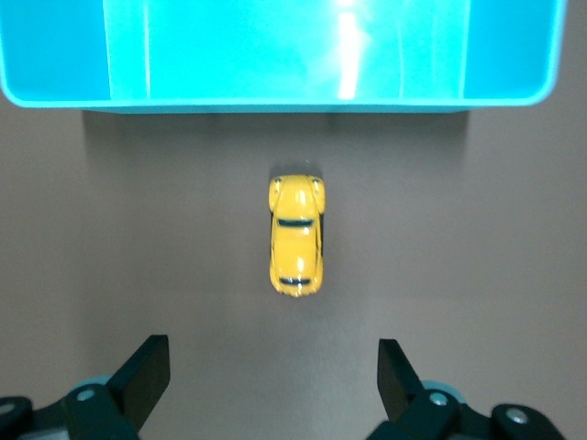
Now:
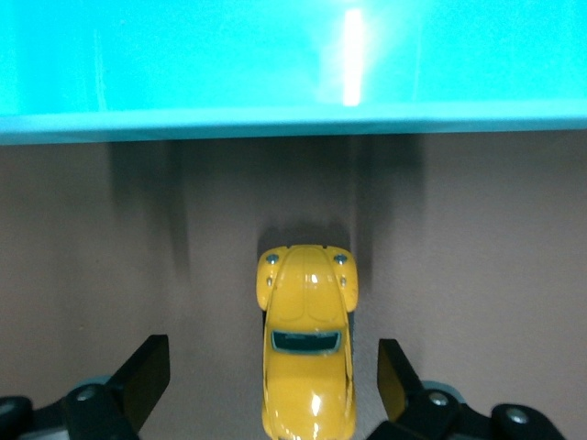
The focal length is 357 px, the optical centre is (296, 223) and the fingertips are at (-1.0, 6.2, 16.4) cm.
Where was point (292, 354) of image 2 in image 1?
[287, 229]
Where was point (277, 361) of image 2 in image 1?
[279, 232]
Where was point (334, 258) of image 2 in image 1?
[312, 180]
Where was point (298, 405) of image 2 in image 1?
[290, 255]
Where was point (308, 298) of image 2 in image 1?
[297, 201]
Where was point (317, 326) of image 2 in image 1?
[302, 216]
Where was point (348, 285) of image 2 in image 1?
[319, 196]
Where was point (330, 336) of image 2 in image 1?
[309, 221]
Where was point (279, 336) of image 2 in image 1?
[281, 221]
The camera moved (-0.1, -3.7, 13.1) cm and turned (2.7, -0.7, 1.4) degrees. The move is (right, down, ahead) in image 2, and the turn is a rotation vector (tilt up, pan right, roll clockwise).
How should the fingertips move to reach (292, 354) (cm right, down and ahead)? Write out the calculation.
Same point in image 1: (287, 229)
Lens distortion: small
Corrected for the turn = (287, 229) rotated by (-2.7, 0.7, -1.4) degrees = (292, 246)
Disparity in y = 246 − 354 = -108 px
Pixels from centre = 246 − 223 = 23 px
Depth = (focal length × move down − pixels from centre × move ahead) ÷ disparity = (357 × (-3.7) − 23 × 13.1) ÷ (-108) = (-1320.9 − 301.3) ÷ (-108) = -1622.2 ÷ (-108) = 15.0 cm
Right of the camera = (x − centre x) × depth ÷ focal length = (292 − 296) × 15.0 ÷ 357 = -0.2 cm
Down from the camera = (y − centre y) × depth ÷ focal length = (354 − 223) × 15.0 ÷ 357 = 5.5 cm
From the fingertips = (right, down, depth) − fingertips = (-0.2, 5.5, 15.0) − (-1.0, 6.2, 16.4) = (0.8, -0.7, -1.4) cm
Between the fingers? yes
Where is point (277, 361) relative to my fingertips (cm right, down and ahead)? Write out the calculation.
Same point in image 1: (279, 232)
Lens distortion: small
Corrected for the turn = (279, 232) rotated by (-2.7, 0.7, -1.4) degrees = (284, 249)
Disparity in y = 249 − 361 = -112 px
Pixels from centre = 249 − 223 = 26 px
Depth = (focal length × move down − pixels from centre × move ahead) ÷ disparity = (357 × (-3.7) − 26 × 13.1) ÷ (-112) = (-1320.9 − 340.6) ÷ (-112) = -1661.5 ÷ (-112) = 14.8 cm
Right of the camera = (x − centre x) × depth ÷ focal length = (277 − 296) × 14.8 ÷ 357 = -0.8 cm
Down from the camera = (y − centre y) × depth ÷ focal length = (361 − 223) × 14.8 ÷ 357 = 5.7 cm
From the fingertips = (right, down, depth) − fingertips = (-0.8, 5.7, 14.8) − (-1.0, 6.2, 16.4) = (0.2, -0.5, -1.6) cm
Between the fingers? yes
